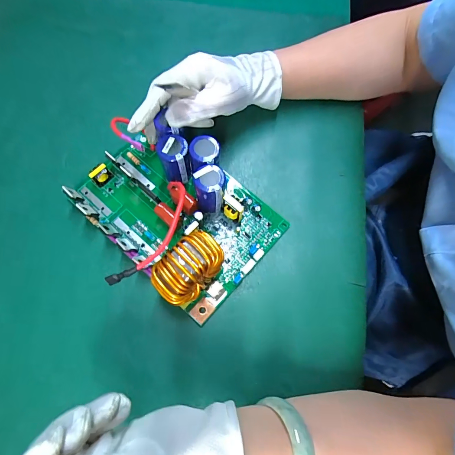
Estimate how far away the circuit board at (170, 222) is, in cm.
29.4
